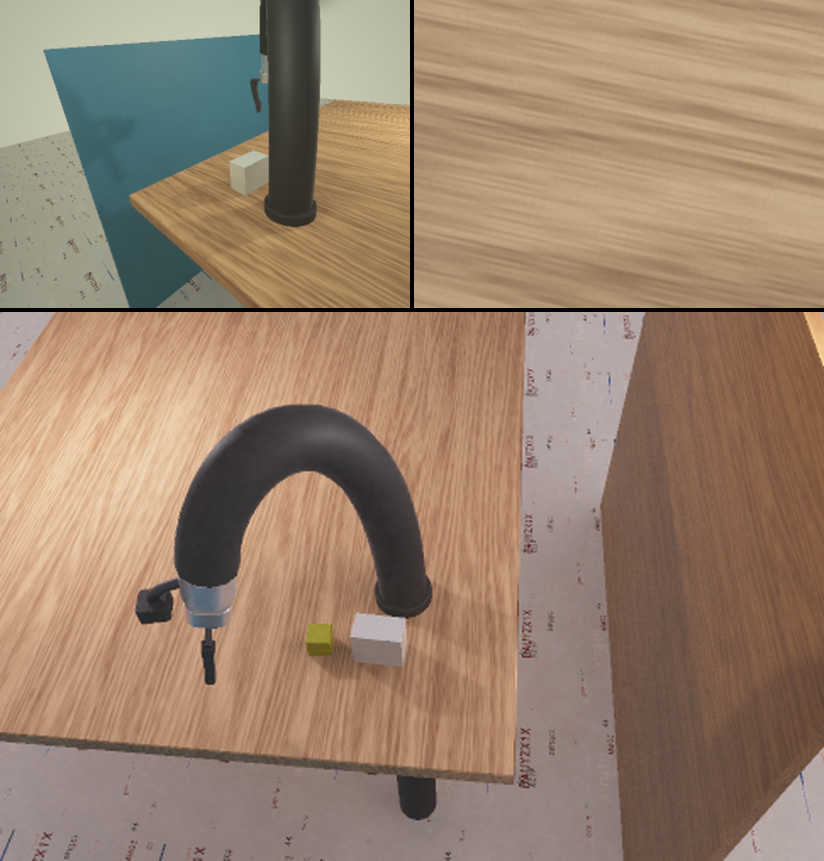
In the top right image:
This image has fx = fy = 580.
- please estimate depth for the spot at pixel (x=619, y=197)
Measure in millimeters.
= 205
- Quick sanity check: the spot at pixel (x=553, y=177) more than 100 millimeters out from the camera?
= Yes.
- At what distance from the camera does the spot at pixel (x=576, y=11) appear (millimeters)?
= 200
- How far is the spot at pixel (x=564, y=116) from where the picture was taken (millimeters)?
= 203
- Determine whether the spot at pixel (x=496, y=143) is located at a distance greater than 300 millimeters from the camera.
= No.
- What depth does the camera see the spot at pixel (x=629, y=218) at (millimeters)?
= 206
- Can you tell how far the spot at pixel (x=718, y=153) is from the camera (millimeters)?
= 206
